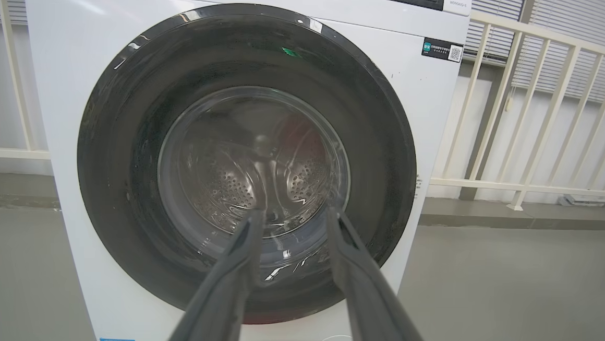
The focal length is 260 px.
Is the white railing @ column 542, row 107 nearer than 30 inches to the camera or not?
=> no
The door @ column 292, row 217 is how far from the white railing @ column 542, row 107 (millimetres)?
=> Looks like 1541 millimetres.
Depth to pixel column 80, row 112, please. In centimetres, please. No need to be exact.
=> Looks like 32 centimetres.
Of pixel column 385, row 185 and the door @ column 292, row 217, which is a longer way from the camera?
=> The more distant is the door @ column 292, row 217.
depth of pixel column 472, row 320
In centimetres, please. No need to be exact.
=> 75 centimetres, roughly.
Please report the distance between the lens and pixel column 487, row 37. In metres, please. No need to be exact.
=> 1.13 metres.
